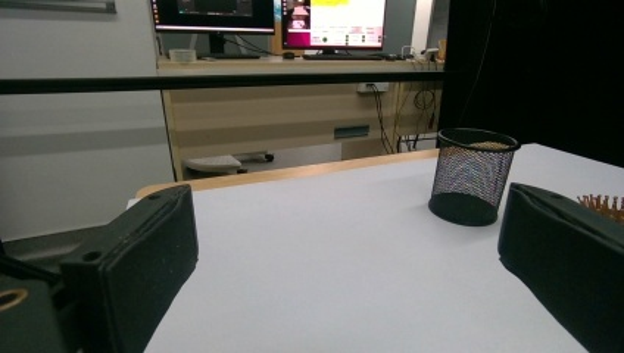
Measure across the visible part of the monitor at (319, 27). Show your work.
Actual size ≈ 60.6 cm
Endpoints: (281, 27), (383, 27)
Size in the image = 383 - 281 = 102 px
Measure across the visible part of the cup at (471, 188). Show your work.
Actual size ≈ 12.3 cm
Endpoints: (466, 224), (480, 130)
Size in the image = sqrt((480 - 466)^2 + (224 - 130)^2) = 95 px
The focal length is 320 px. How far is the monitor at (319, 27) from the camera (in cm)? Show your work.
Distance = focal length * actual size / size in the image = 320 * 60.6 / 102 = 190.1 cm
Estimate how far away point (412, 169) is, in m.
0.555
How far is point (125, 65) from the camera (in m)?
1.211
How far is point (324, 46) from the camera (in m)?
1.828
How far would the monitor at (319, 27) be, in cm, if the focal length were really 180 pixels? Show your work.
Distance = focal length * actual size / size in the image = 180 * 60.6 / 102 = 106.9 cm
